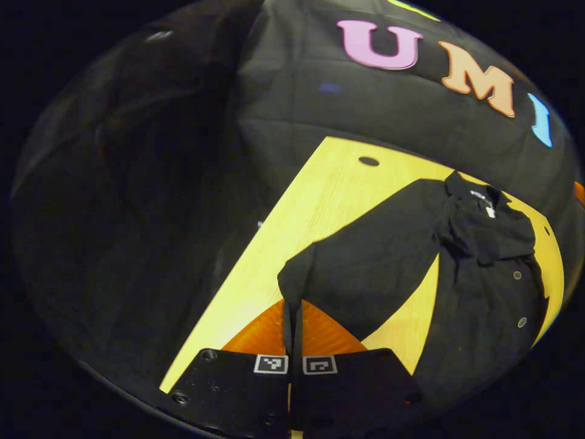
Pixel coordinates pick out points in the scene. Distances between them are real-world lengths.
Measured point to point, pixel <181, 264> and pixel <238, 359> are fifty-six centimetres apart.
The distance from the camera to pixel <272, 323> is ten centimetres.
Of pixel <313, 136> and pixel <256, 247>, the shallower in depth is pixel <256, 247>.
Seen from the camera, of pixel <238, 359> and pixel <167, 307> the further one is pixel <167, 307>.
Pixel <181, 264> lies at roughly fifty-one centimetres from the camera.
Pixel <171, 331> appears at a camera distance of forty-four centimetres.
